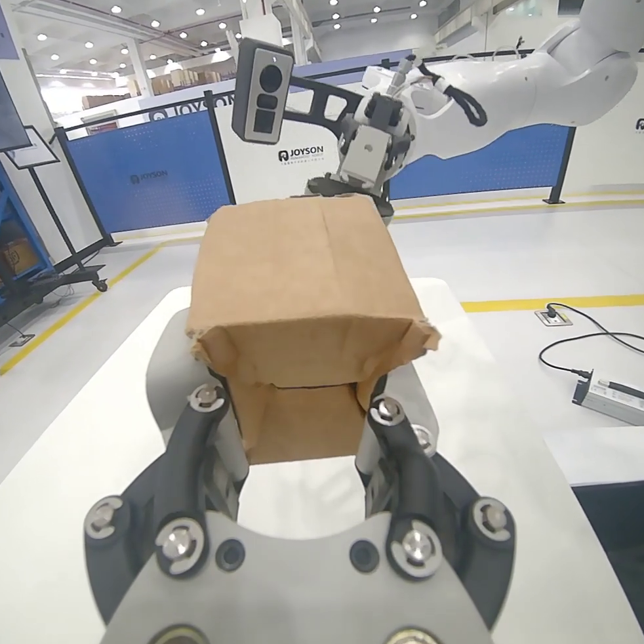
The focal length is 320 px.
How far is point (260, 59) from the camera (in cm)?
21.7
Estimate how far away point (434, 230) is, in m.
2.53
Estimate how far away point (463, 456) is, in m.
0.32
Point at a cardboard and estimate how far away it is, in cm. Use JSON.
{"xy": [303, 308], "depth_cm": 9.1}
